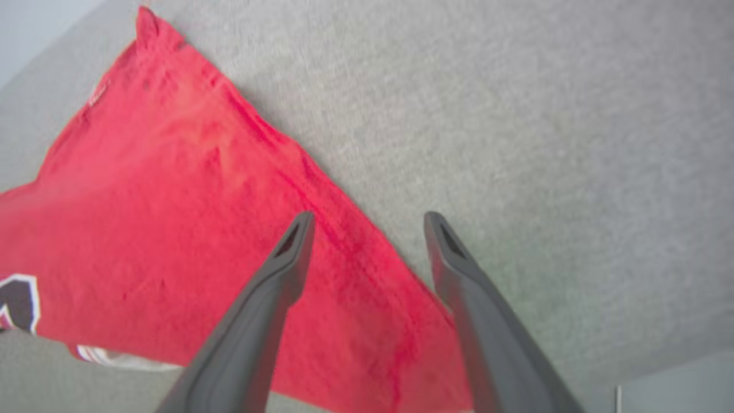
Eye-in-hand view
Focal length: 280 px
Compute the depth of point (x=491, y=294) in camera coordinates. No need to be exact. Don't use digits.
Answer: Seventy millimetres.
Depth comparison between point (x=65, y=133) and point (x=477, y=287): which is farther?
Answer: Point (x=65, y=133).
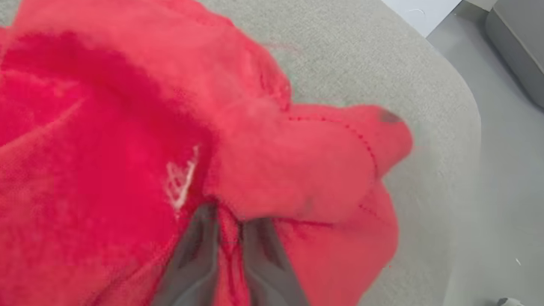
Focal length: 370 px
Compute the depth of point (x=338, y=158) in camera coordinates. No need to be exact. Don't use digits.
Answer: One hundred sixteen millimetres.
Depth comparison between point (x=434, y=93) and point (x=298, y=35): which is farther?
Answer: Point (x=434, y=93).
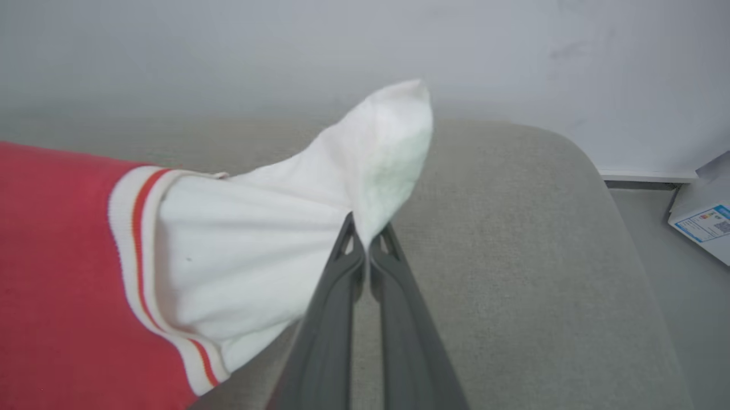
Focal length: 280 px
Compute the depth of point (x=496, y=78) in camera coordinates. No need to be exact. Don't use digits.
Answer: Four hundred fifty millimetres.
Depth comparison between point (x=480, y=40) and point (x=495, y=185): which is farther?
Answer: Point (x=480, y=40).
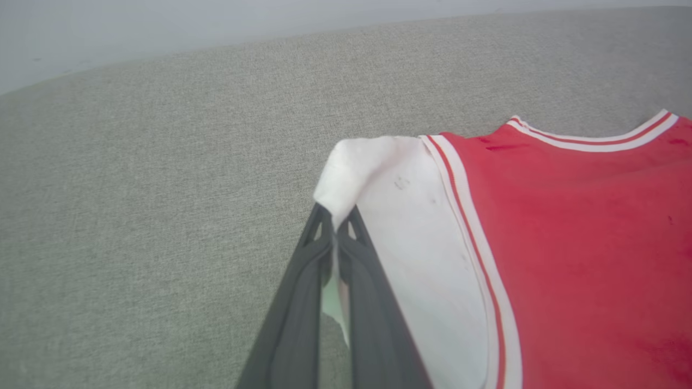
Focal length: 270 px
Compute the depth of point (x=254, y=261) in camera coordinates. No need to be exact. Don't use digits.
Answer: One hundred sixty-four millimetres.
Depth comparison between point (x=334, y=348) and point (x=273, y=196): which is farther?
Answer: Point (x=273, y=196).
